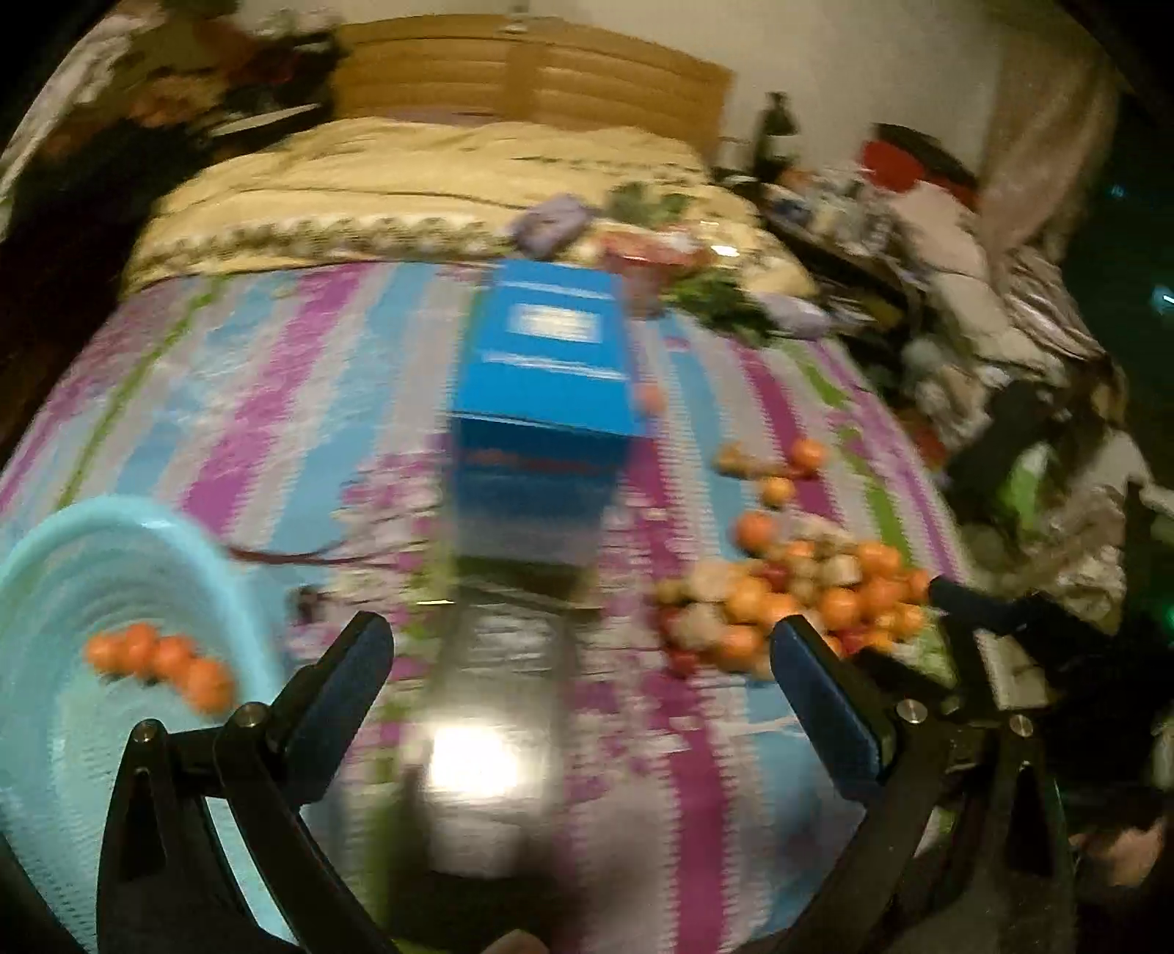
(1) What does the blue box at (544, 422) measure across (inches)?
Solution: approx. 3.0 in
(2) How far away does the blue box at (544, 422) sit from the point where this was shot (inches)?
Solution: approx. 6.9 in
